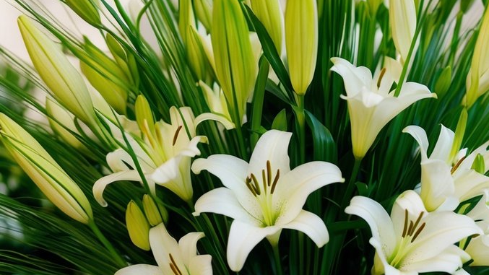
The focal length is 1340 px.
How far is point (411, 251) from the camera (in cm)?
134.7
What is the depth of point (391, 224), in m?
1.349
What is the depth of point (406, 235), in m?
1.349
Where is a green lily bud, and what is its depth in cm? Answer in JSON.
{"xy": [232, 52], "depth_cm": 133.6}
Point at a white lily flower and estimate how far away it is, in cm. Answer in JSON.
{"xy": [265, 195], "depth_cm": 136.7}
